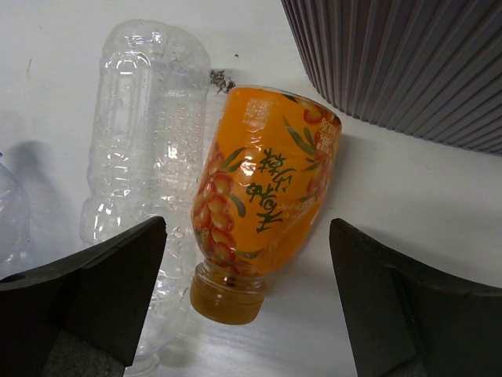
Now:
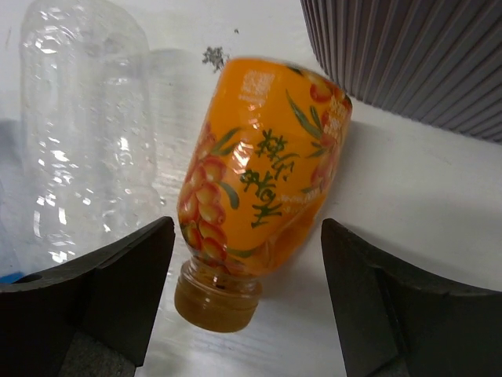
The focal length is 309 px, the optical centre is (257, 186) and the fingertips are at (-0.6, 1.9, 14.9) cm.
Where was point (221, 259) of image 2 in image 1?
[231, 260]
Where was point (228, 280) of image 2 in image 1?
[237, 279]
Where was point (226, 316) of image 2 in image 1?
[236, 311]
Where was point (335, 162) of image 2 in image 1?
[328, 173]
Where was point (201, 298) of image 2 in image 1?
[213, 294]
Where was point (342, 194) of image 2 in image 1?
[336, 200]
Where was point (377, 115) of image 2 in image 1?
[365, 128]
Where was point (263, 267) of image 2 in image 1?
[268, 267]
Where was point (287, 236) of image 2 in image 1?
[287, 239]
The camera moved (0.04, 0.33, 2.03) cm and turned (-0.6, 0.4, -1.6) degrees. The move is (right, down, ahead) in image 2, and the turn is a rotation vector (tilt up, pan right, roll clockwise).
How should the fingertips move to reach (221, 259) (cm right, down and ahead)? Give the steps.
Same point in image 1: (231, 260)
Lens distortion: small
Without the rotation = (231, 260) rotated by (0.6, -0.4, 1.6) degrees = (227, 256)
Parallax in x = 227 - 221 = 6 px, too small to triangulate
Estimated depth: about 12.5 cm
Right of the camera = (x - centre x) * depth / focal length = (221 - 257) * 12.5 / 309 = -1.5 cm
Down from the camera = (y - centre y) * depth / focal length = (259 - 186) * 12.5 / 309 = 3.0 cm
From the fingertips = (right, down, depth) - fingertips = (-1.5, 3.0, 12.5) - (-0.6, 1.9, 14.9) = (-0.9, 1.1, -2.4) cm
Between the fingers? maybe
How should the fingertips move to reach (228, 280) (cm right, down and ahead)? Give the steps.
Same point in image 1: (237, 279)
Lens distortion: small
Without the rotation = (237, 279) rotated by (0.6, -0.4, 1.6) degrees = (232, 275)
Parallax in y = 275 - 280 = -5 px, too small to triangulate
Estimated depth: about 13.5 cm
Right of the camera = (x - centre x) * depth / focal length = (228 - 257) * 13.5 / 309 = -1.3 cm
Down from the camera = (y - centre y) * depth / focal length = (280 - 186) * 13.5 / 309 = 4.1 cm
From the fingertips = (right, down, depth) - fingertips = (-1.3, 4.1, 13.5) - (-0.6, 1.9, 14.9) = (-0.7, 2.2, -1.4) cm
Between the fingers? maybe
